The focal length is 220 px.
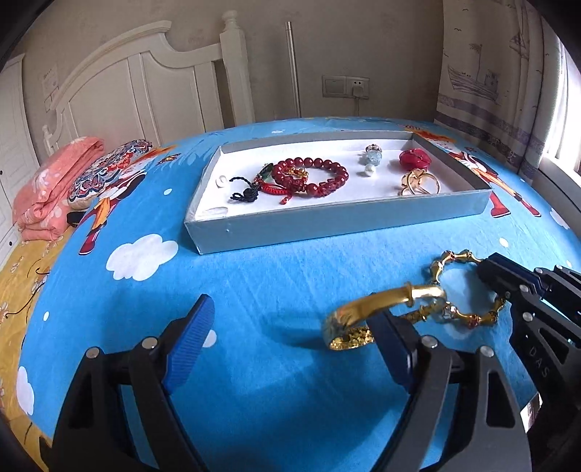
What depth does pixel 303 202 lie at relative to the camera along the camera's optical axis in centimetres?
20.6

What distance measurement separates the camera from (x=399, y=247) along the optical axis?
0.518 feet

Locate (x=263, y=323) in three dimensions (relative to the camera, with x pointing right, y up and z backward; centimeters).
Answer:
(-1.6, -4.9, -12.4)

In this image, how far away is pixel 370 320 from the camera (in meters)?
0.098

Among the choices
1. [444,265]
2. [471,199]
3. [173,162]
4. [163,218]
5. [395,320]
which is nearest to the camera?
[395,320]

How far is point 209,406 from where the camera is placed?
8.7cm

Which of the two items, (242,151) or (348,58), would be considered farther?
(348,58)

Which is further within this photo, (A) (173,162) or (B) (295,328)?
(A) (173,162)

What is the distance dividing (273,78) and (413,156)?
0.687 meters

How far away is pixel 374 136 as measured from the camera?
0.283m

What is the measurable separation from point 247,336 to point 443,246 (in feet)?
0.534

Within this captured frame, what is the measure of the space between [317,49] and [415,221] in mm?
770

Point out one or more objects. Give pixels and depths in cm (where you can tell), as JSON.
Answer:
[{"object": "red bead bracelet", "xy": [312, 176]}, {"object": "white headboard", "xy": [145, 91], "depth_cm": 63.8}, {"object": "patterned pillow", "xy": [109, 171], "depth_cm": 47.8}, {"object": "curtain", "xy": [508, 73]}, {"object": "gold bangle", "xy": [376, 300]}, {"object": "grey tray", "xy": [338, 223], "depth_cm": 16.2}]

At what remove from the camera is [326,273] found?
14.7 centimetres

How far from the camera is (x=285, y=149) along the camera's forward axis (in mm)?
279

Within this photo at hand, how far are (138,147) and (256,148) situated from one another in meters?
0.566

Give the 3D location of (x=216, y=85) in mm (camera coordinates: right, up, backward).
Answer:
(-270, 570, -658)

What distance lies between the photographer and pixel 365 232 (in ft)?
0.568
